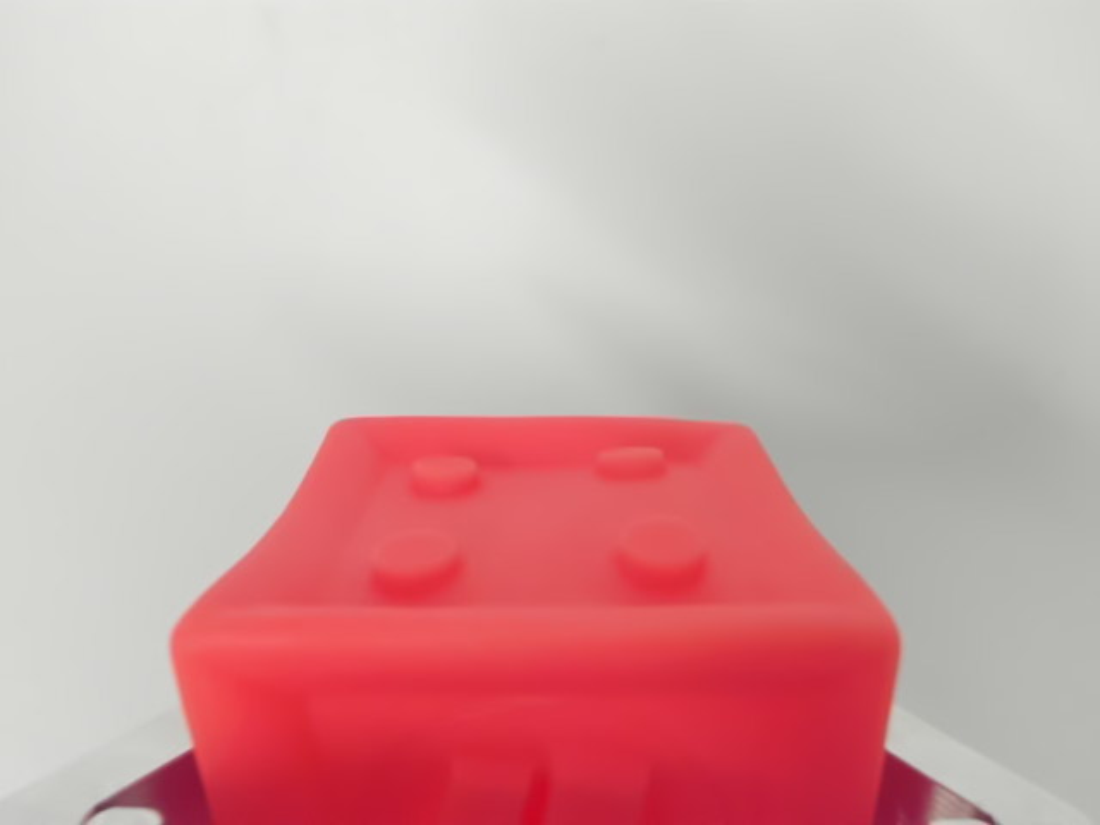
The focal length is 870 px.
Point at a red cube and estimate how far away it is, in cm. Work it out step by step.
Pixel: (494, 619)
Edge pixels: (183, 621), (891, 621)
Span in pixels = 891 - 183 = 708 px
Actual span ≈ 5.5 cm
Distance from the camera = focal length × actual span / span in pixels = 870 × 5.5 / 708 = 6.8 cm
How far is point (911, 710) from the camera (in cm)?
27.7
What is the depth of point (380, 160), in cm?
23.0
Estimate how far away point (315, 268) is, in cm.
23.8
